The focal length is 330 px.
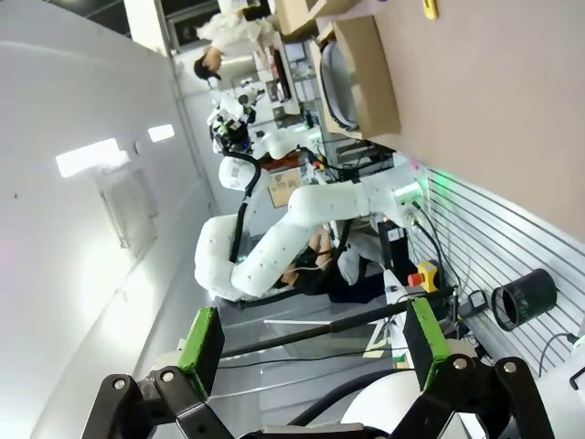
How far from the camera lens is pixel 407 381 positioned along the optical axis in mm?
300

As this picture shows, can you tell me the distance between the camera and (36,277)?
1.596 meters

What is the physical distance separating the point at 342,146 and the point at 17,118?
2.402m

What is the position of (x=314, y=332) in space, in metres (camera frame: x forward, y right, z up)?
(0.649, 0.044, -0.213)

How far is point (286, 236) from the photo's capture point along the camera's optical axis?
93.6 cm

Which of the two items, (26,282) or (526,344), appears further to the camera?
(26,282)

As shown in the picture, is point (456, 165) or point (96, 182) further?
point (96, 182)

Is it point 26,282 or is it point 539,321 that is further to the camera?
point 26,282

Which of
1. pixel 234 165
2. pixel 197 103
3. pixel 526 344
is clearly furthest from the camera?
pixel 197 103

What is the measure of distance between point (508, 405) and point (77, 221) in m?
2.684

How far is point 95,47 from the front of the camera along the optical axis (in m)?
2.773

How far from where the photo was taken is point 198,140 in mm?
5918

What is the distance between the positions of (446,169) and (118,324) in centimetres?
259.6

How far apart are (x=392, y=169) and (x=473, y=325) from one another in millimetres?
503

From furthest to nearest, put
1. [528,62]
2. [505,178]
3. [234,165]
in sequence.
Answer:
[234,165] → [505,178] → [528,62]

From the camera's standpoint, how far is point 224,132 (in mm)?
1098

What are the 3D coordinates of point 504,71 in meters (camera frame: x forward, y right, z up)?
(0.277, 0.225, 0.165)

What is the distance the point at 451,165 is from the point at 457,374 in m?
0.454

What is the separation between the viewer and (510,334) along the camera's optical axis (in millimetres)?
583

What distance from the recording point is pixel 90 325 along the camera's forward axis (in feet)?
6.473

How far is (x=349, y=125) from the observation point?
26.64 inches

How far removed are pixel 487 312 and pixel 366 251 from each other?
7.136 ft

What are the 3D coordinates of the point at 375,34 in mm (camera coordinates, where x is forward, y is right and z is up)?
(551, 158, 368)
